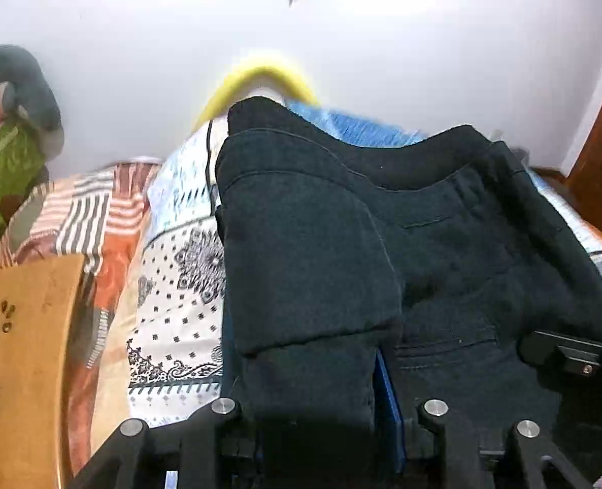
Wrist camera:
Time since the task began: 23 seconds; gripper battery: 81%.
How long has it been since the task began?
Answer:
It has been 23 seconds since the task began.
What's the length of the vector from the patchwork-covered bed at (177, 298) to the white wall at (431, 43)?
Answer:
135.4 centimeters.
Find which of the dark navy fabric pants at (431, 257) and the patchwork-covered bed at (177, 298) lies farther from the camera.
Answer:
The patchwork-covered bed.
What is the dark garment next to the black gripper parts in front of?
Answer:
It is in front of the patterned fabric.
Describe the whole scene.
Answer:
A dark piece of clothing is bunched up in the middle of the view, with black gripper parts along the bottom edge. Behind it are patterned fabrics in orange, white and black, in front of a pale wall. A light brown wooden panel stands at the left.
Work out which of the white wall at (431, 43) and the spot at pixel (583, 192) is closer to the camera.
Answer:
The white wall at (431, 43).
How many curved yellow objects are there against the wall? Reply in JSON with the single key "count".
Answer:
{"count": 1}
